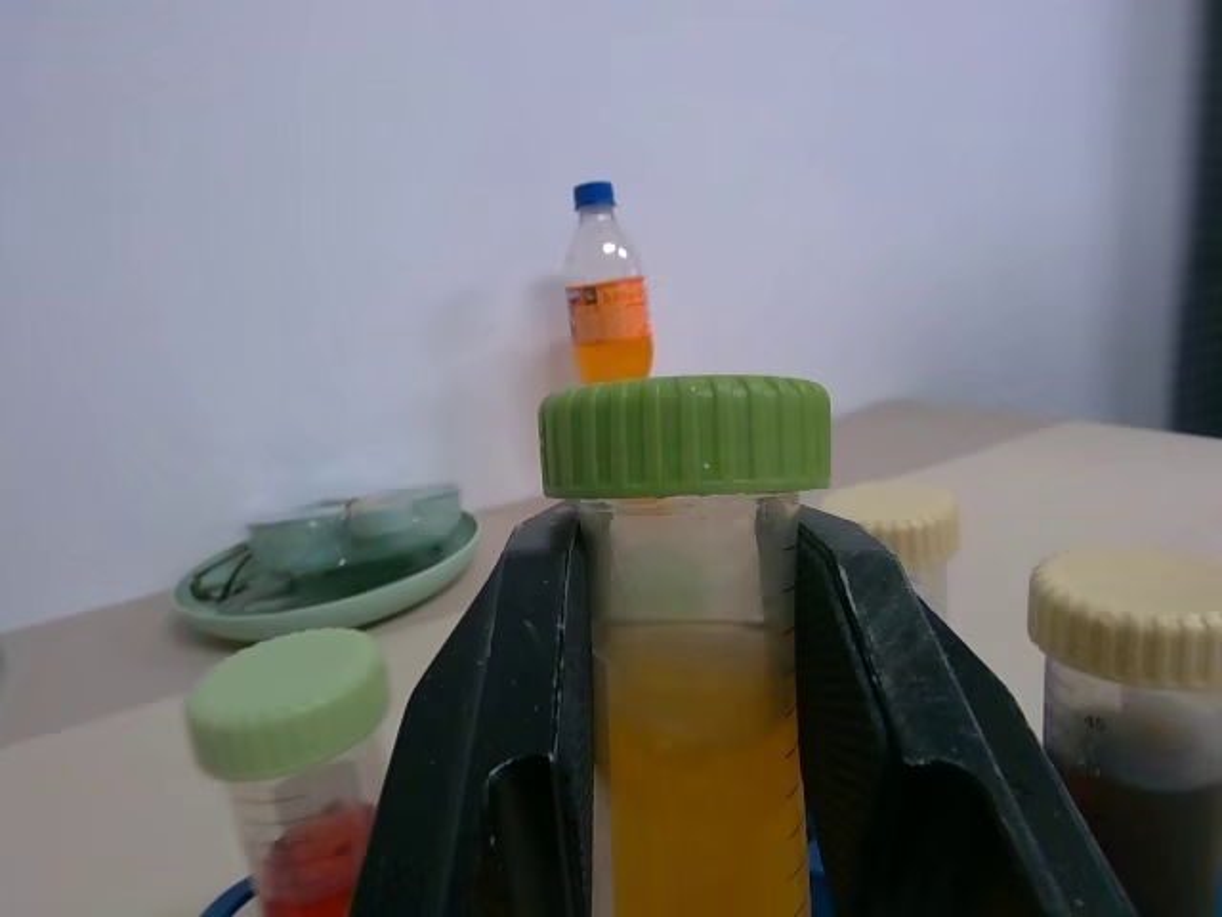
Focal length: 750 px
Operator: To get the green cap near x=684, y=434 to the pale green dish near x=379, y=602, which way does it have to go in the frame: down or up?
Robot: down
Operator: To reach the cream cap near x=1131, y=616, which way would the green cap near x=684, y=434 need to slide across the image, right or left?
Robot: right
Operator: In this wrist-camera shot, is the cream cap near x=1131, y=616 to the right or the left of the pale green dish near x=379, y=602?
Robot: right
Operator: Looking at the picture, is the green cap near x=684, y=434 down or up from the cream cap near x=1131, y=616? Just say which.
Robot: up
